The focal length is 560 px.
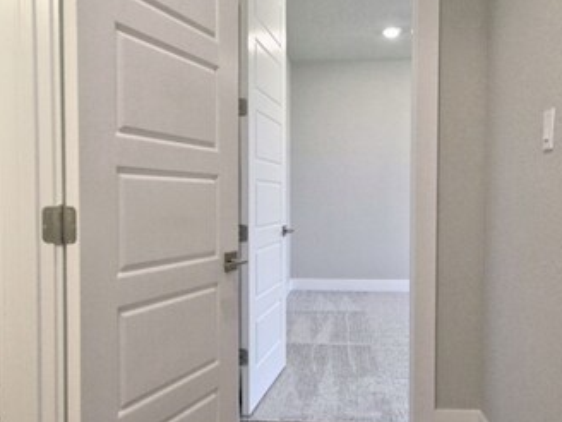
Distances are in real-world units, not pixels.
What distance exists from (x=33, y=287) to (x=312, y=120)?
5888mm

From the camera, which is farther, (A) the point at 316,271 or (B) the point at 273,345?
(A) the point at 316,271

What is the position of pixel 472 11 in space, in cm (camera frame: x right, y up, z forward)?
(84, 87, 249)

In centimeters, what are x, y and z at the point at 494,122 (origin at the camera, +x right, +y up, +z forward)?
(89, 36, 234)

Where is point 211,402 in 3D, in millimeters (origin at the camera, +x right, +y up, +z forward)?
(-225, -624, 1780)

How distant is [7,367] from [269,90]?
2201 millimetres

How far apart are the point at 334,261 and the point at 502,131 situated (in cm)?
488

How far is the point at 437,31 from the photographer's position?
2.51m

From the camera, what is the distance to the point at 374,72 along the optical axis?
6888 mm

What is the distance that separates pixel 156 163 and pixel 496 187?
1.42 metres

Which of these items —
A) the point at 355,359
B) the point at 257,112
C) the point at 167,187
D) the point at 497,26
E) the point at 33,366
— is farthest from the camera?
the point at 355,359

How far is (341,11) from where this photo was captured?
5.15 meters

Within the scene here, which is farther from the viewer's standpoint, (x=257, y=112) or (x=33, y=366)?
(x=257, y=112)

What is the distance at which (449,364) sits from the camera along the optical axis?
8.14 ft

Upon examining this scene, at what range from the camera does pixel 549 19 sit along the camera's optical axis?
5.52 ft

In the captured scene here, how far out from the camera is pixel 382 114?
22.5ft

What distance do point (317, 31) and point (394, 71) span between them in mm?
1478

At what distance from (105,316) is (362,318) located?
13.9ft

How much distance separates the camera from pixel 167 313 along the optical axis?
62.1 inches

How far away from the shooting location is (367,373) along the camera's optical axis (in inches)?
140

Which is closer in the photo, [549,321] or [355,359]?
[549,321]

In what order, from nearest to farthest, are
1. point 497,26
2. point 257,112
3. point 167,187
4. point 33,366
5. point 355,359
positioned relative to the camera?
point 33,366
point 167,187
point 497,26
point 257,112
point 355,359

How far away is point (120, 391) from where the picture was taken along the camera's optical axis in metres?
1.41
